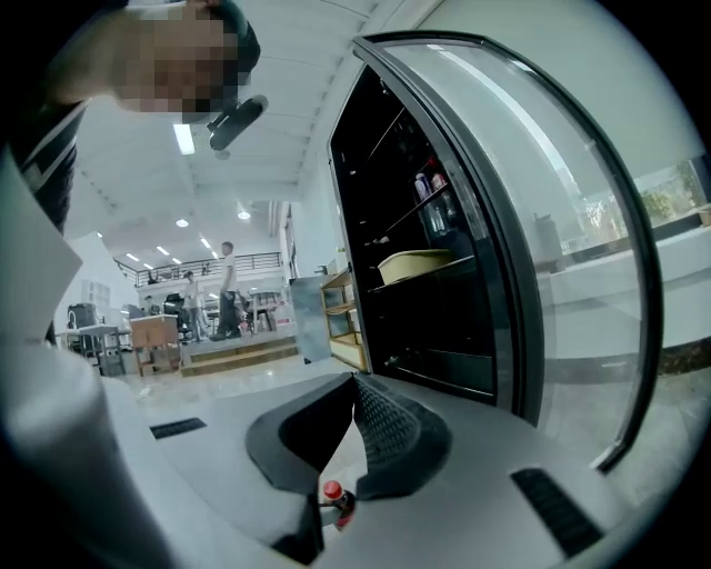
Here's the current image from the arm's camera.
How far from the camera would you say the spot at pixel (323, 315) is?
1.60 metres
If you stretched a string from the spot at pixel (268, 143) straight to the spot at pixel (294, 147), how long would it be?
0.41 metres
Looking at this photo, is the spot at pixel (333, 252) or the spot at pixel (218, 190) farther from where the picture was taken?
The spot at pixel (218, 190)
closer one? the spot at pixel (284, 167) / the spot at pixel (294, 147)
The spot at pixel (294, 147)
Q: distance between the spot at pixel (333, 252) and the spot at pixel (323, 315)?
0.75 metres
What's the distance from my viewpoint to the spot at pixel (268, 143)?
1.84 metres
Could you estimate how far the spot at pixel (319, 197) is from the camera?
2.13 metres
